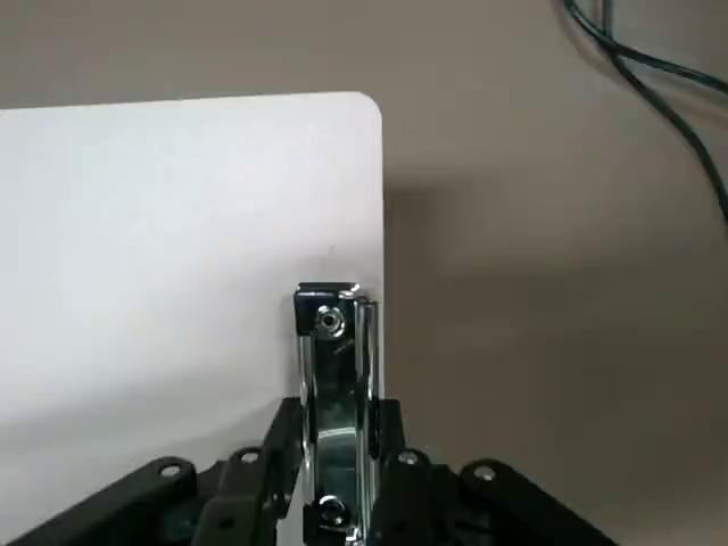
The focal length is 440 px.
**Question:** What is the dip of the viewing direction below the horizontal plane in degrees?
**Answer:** 81°

